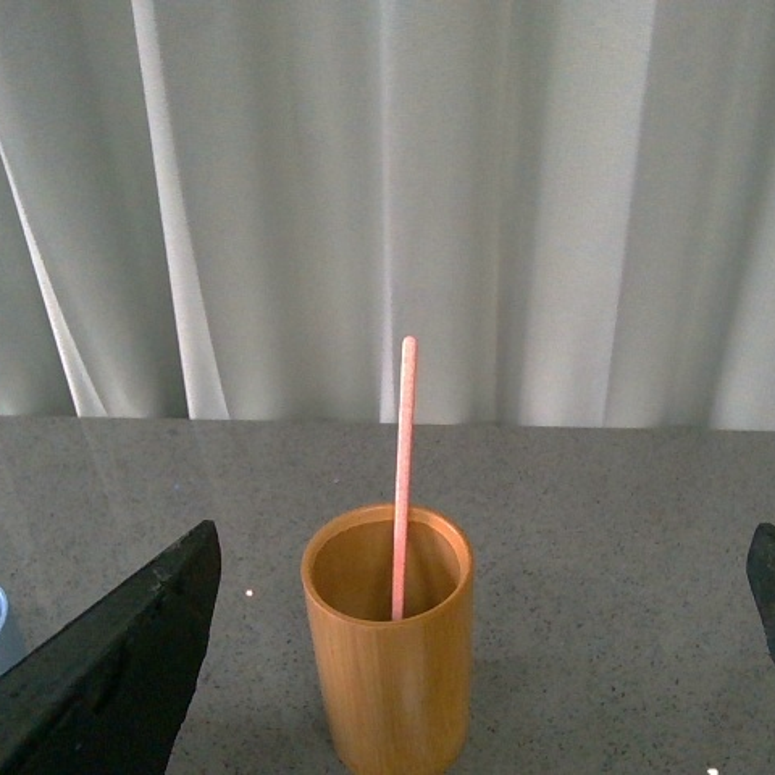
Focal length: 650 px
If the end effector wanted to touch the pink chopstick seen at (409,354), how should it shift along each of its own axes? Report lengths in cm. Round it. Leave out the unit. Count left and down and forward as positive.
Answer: [1, 8, 22]
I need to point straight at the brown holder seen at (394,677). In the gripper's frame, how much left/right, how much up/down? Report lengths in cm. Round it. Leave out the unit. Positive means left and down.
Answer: [2, 19]
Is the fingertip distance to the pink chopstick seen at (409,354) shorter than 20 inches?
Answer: yes
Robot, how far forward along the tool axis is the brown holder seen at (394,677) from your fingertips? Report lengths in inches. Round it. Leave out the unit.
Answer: 5
